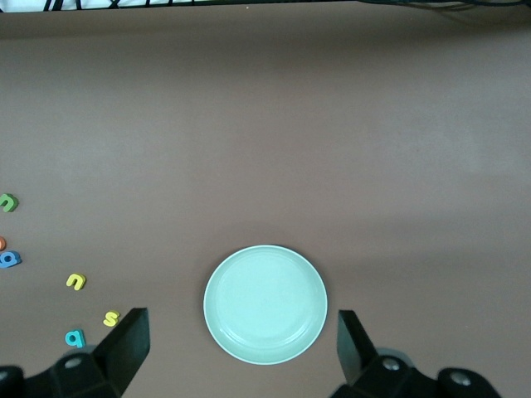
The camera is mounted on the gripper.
What's the sideways correction so the jaws line up with the blue plate at [264, 306] (mm)?
Right 9 millimeters
